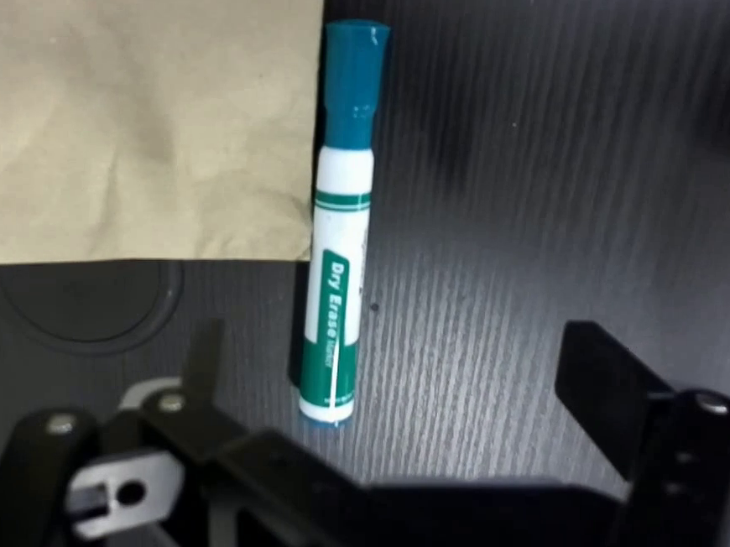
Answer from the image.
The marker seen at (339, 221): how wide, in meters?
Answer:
0.018 m
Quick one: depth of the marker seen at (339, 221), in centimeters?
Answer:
18.9 cm
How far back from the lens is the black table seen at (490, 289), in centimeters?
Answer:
22.0 cm
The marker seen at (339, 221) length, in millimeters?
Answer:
131 mm
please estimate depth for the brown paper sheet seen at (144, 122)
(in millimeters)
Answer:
193 mm
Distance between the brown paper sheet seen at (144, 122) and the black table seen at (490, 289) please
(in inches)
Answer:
5.2 in
